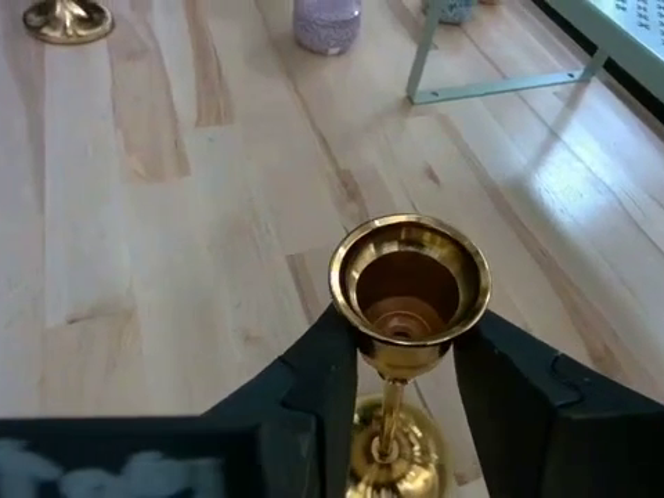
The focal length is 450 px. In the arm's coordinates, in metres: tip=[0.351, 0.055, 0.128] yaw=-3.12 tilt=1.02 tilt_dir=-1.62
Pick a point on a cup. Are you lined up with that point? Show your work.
Cup: pixel (404, 363)
Where the gripper would land if lowered vertically: (412, 324)
Error right in the image ≈ -0.004 m
Error up in the image ≈ -0.014 m
Image right, in the arm's axes = (cos(yaw), sin(yaw)) = (cos(-3.12), sin(-3.12)) = (-1.000, -0.022)
Image up, in the arm's axes = (-sin(yaw), cos(yaw)) = (0.022, -1.000)
Move = error right × image right + error up × image up = -0.004 × (-1.000, -0.022) + (-0.014) × (0.022, -1.000) = (0.004, 0.014) m
Target = tip + move = (0.351, 0.055) + (0.004, 0.014) = (0.355, 0.069) m
Length of the move = √(0.004² + 0.014²) = 0.015 m
Lined up (within 0.02 m)? 0.015 < 0.02, so yes
